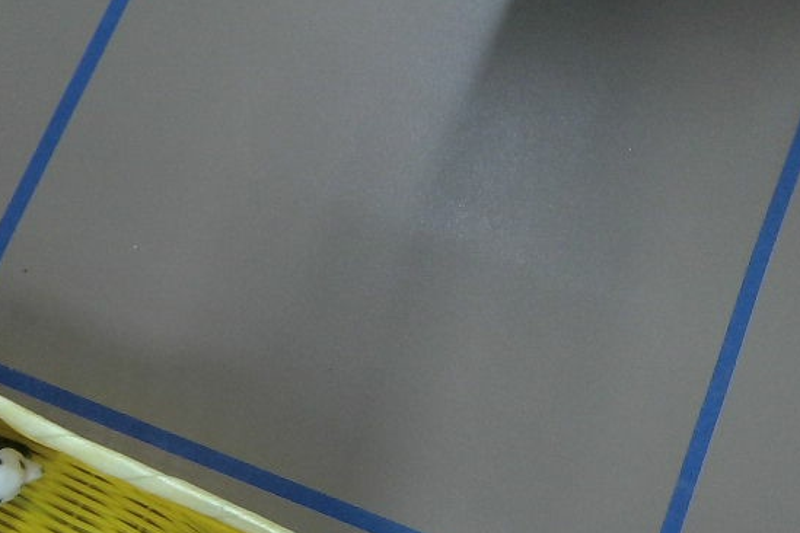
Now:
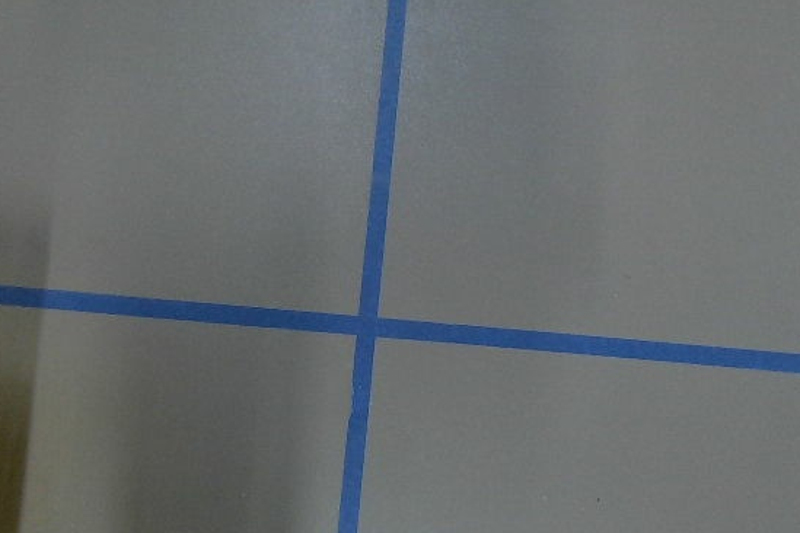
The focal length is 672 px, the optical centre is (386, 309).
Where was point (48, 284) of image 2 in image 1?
[352, 498]
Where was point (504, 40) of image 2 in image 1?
out of view
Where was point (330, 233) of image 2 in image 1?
[625, 527]
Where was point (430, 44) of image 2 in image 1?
[763, 371]
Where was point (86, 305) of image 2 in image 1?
[382, 529]
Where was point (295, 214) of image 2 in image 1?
[596, 499]
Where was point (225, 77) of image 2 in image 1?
[563, 348]
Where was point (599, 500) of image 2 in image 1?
out of view
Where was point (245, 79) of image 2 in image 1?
[582, 355]
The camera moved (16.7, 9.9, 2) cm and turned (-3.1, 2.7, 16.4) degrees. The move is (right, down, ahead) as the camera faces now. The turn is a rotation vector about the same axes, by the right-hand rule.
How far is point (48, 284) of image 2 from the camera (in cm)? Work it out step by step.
In image 1: (352, 498)
Lens distortion: small
Corrected for the turn = (352, 498) rotated by (3.1, -2.7, -16.4) degrees = (370, 466)
Disparity in x = 370 - 48 = 322 px
Pixels from centre = 370 - 386 = -16 px
Depth = (focal length * move right - pixels from centre * move ahead) / disparity = (672 * 16.7 - (-16) * 2) / 322 = (11222.4 - (-32)) / 322 = 11254.4 / 322 = 35.0 cm
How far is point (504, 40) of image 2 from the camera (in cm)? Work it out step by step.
In image 1: out of view, so can't triangulate
Depth by eye ~ 36.3 cm
